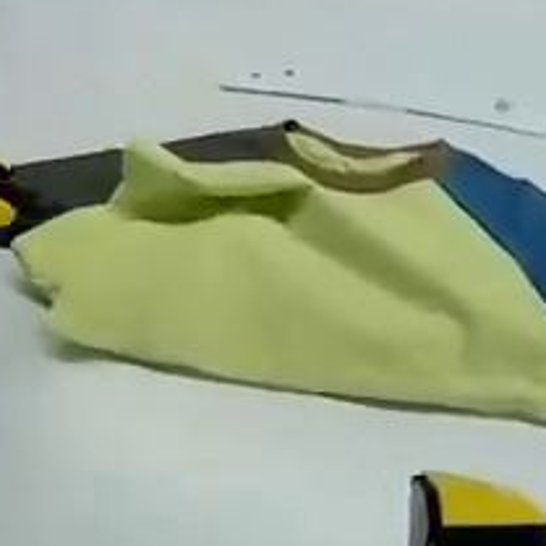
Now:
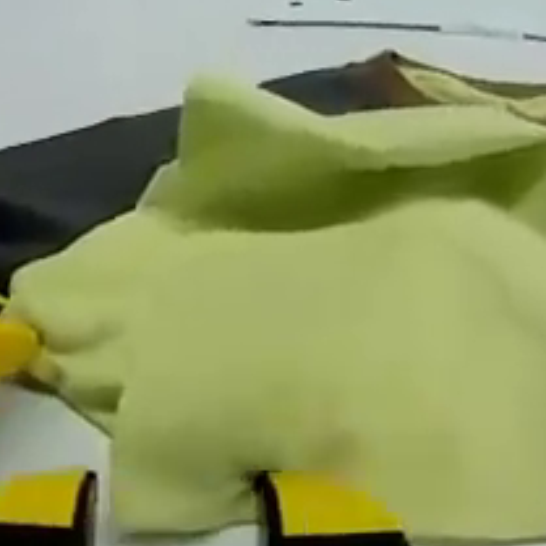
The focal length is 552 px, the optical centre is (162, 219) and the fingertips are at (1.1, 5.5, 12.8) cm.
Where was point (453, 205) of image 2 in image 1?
[251, 218]
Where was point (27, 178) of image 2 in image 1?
[56, 180]
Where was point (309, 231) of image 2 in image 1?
[173, 224]
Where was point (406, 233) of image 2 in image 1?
[211, 230]
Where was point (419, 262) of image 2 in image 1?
[214, 243]
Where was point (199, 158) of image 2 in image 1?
[131, 180]
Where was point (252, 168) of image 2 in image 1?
[152, 189]
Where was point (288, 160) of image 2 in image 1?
[168, 186]
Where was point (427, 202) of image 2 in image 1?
[235, 215]
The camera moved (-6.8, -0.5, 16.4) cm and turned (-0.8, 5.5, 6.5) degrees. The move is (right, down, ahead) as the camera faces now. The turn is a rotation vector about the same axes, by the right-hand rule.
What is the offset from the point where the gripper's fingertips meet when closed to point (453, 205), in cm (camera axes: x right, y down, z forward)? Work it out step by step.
In image 1: (251, 218)
Lens distortion: too large to triangulate
Depth ≈ 14.5 cm
Right of the camera ≈ 8.5 cm
Down from the camera ≈ -0.4 cm
From the fingertips = (right, down, depth) - fingertips = (8.5, -0.4, 14.5) - (1.1, 5.5, 12.8) = (7.4, -5.9, 1.7) cm
Between the fingers? no
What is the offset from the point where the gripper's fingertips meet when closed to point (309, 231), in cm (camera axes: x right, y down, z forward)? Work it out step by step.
In image 1: (173, 224)
Lens distortion: small
Without the rotation = (173, 224) rotated by (0.8, -5.5, -6.5) degrees = (120, 218)
Shift in x = 120 - 309 = -189 px
Pixels from centre = 120 - 162 = -42 px
Depth = (focal length × move right - pixels from centre × move ahead) / shift = (552 × (-6.8) - (-42) × 16.4) / (-189) = (-3753.6 - (-688.8)) / (-189) = -3064.8 / (-189) = 16.2 cm
Right of the camera = (x - centre x) × depth / focal length = (309 - 162) × 16.2 / 552 = 4.3 cm
Down from the camera = (y - centre y) × depth / focal length = (231 - 219) × 16.2 / 552 = 0.4 cm
From the fingertips = (right, down, depth) - fingertips = (4.3, 0.4, 16.2) - (1.1, 5.5, 12.8) = (3.2, -5.1, 3.4) cm
Between the fingers? no
